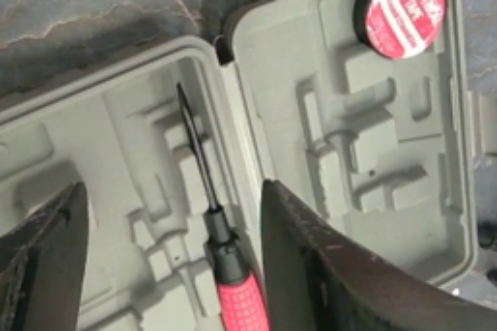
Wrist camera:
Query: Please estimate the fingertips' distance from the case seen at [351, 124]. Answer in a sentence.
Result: I estimate 18.3 cm.
